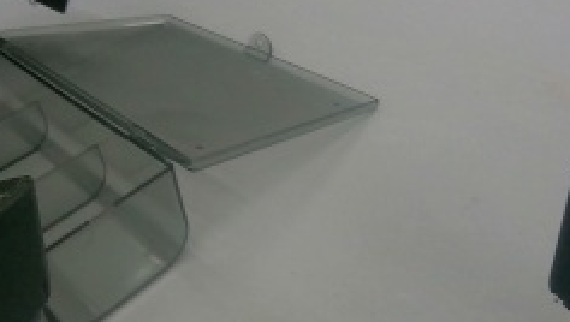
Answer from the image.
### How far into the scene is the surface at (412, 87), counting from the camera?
28.9 centimeters.

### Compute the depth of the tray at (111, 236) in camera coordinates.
17.4 centimeters.

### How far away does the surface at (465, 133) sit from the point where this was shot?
25.6 centimeters.

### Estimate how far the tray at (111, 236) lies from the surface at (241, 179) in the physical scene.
8.0 centimeters.

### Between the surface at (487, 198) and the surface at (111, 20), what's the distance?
29.2 centimeters.

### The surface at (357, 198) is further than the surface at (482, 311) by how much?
4.6 centimeters.

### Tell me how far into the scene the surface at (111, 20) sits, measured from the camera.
38.5 centimeters.

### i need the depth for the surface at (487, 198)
22.3 centimeters.

